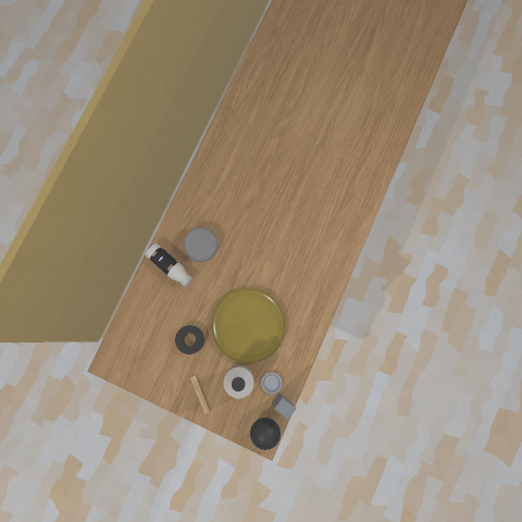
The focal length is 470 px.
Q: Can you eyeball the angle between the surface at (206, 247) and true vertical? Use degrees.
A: about 90 deg
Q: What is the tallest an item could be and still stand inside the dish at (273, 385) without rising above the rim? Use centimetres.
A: about 0.8 cm
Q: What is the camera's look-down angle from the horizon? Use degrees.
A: about 80 deg
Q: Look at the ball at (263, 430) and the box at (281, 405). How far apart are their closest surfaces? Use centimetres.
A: about 2.6 cm
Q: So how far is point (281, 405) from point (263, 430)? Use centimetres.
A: about 8.3 cm
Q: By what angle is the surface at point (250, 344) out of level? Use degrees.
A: about 0 deg
